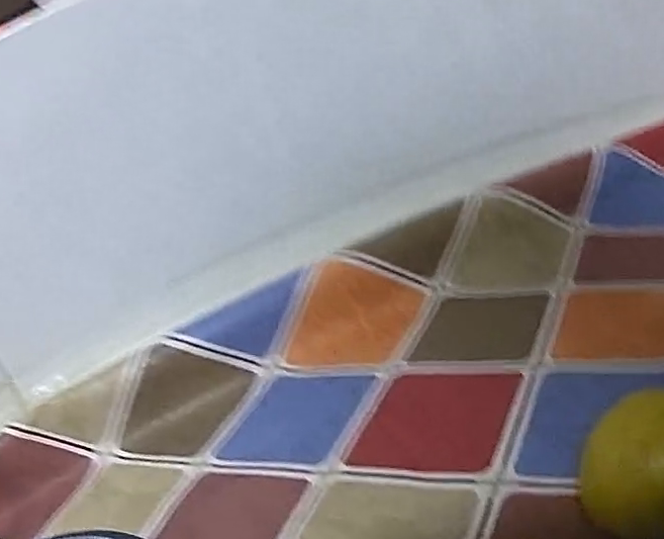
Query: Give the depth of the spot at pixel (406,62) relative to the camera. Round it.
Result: 0.38 meters
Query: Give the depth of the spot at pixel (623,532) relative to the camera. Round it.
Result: 0.16 meters
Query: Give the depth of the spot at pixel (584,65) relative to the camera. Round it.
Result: 0.43 meters
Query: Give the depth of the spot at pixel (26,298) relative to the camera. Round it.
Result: 0.34 meters
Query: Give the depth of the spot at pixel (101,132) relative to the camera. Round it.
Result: 0.33 meters
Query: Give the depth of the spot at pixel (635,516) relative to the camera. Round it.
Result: 0.15 meters
